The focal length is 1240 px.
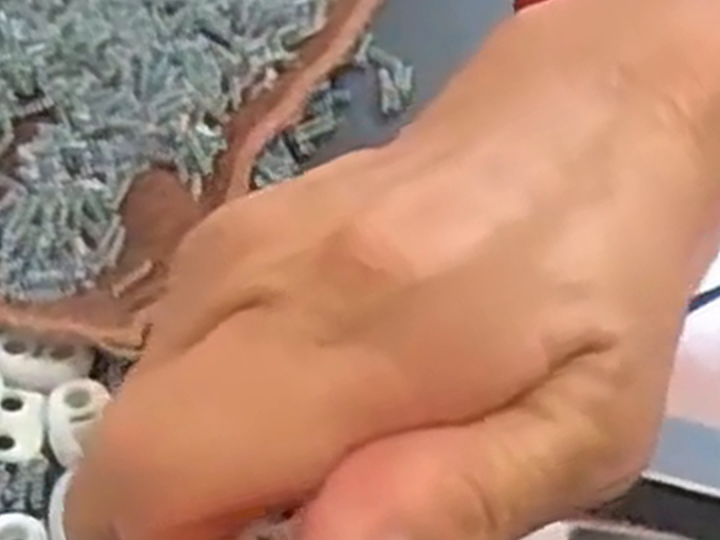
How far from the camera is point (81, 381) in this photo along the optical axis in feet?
0.855

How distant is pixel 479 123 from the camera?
212mm

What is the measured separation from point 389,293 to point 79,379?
12.0 centimetres

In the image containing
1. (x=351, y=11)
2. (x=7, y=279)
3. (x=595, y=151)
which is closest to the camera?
(x=595, y=151)

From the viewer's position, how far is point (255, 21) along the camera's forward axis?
0.362 meters

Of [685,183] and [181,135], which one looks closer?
[685,183]

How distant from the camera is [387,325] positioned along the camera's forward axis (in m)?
0.161

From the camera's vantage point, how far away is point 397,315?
16.1 cm

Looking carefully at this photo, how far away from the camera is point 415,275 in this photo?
0.534 feet

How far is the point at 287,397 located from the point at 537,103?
8.7cm

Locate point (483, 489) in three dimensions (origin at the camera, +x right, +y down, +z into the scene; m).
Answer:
(0.016, 0.029, 0.166)

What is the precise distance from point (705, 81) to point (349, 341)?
0.311ft

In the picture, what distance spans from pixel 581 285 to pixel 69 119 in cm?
18.4

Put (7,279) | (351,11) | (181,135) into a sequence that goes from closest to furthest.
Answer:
(7,279) < (181,135) < (351,11)

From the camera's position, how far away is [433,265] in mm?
164

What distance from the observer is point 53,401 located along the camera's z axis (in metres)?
0.258

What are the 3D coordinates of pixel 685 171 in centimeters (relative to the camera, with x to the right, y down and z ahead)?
(5.3, -1.6, 20.9)

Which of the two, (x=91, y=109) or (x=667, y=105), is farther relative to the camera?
(x=91, y=109)

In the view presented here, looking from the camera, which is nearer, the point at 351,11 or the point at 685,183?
the point at 685,183

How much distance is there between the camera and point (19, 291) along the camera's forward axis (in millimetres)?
276

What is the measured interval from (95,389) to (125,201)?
0.060 meters

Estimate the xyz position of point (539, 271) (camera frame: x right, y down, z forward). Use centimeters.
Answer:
(2.5, 0.0, 17.6)

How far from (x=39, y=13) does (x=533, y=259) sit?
0.229m
